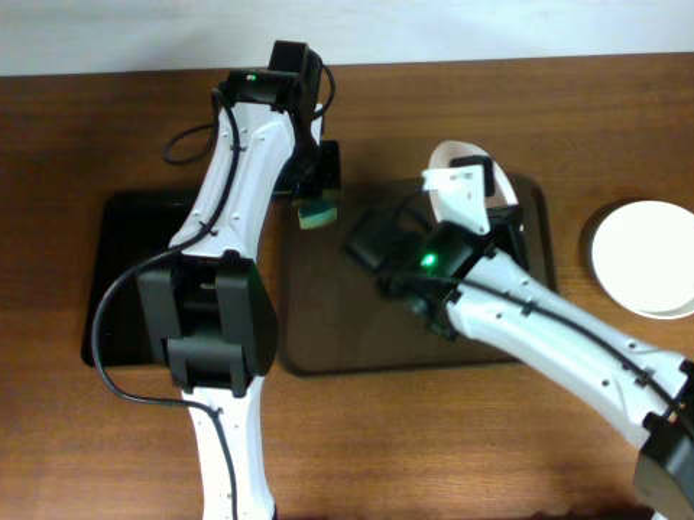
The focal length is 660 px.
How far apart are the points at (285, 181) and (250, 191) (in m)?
0.234
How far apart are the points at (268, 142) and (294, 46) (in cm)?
17.4
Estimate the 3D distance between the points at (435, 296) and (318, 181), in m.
0.351
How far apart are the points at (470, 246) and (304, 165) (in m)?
0.311
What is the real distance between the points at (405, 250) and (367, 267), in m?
0.048
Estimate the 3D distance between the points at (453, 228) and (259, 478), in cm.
33.6
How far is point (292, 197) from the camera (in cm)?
83.4
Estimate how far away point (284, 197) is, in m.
0.832
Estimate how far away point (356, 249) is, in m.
0.627
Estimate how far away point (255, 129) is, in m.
0.615
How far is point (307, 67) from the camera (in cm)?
74.8
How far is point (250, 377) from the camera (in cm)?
58.6
